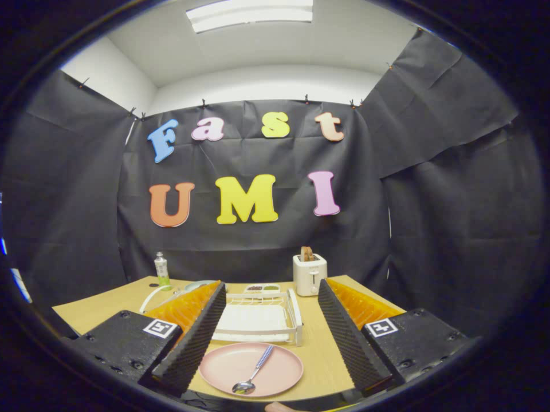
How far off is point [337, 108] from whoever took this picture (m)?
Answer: Around 1.213 metres
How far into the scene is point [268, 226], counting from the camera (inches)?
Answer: Around 40.3 inches
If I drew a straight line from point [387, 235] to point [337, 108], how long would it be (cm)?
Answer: Around 114.9 centimetres
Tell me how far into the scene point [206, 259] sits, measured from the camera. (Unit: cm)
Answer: Around 95.6 centimetres
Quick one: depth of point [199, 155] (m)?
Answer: Around 1.059 metres
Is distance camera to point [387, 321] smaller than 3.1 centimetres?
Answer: No
